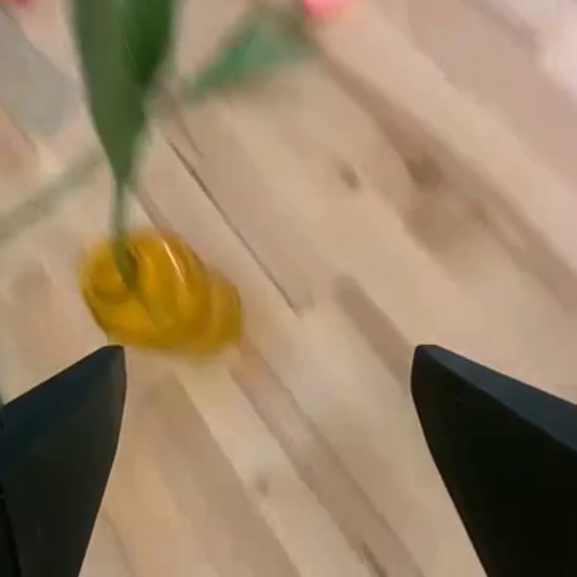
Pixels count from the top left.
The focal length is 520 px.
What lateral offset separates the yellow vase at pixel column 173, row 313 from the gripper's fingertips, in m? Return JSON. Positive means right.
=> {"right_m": -0.039}
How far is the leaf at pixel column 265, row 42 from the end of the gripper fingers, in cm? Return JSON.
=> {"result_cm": 34.0}
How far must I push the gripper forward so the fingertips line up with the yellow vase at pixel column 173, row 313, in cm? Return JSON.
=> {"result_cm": 14.2}
